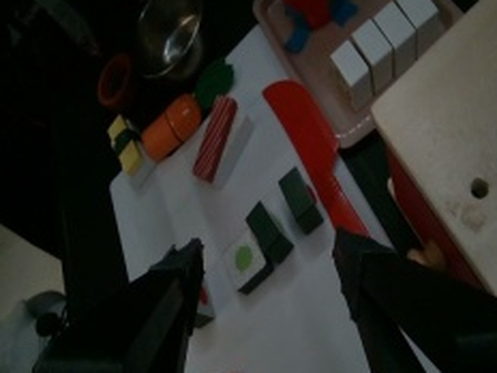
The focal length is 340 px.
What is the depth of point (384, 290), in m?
0.101
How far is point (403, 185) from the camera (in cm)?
23.2
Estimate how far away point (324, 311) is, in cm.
29.9
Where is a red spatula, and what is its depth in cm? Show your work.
Location: (315, 144)
Edges: (307, 166), (337, 150)
Size in the image = √((337 - 307)² + (166 - 150)²) = 34 px
Physical size ≈ 3.1 cm
Depth = focal length · physical size / size in the image = 340 · 3.1 / 34 = 31.0 cm
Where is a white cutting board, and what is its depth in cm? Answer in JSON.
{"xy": [294, 339], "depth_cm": 30.5}
